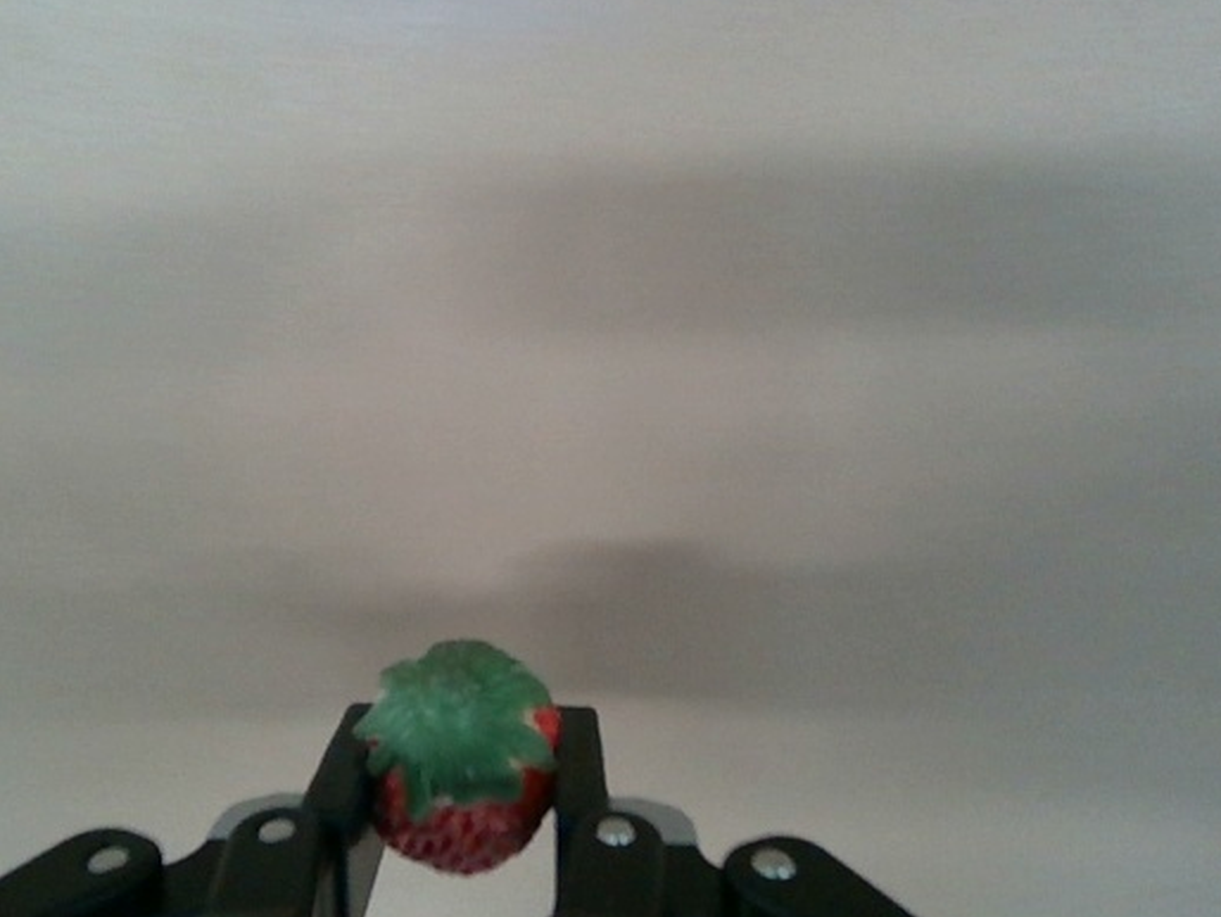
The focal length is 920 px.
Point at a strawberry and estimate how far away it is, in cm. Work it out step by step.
Pixel: (464, 725)
Edges: (440, 645), (489, 868)
Size in the image = √((489 - 440)² + (868 - 645)²) = 228 px
Physical size ≈ 3.4 cm
Depth = focal length × physical size / size in the image = 920 × 3.4 / 228 = 13.7 cm
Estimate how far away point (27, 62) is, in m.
0.167
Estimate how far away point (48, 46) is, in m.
0.165
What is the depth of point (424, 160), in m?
0.168
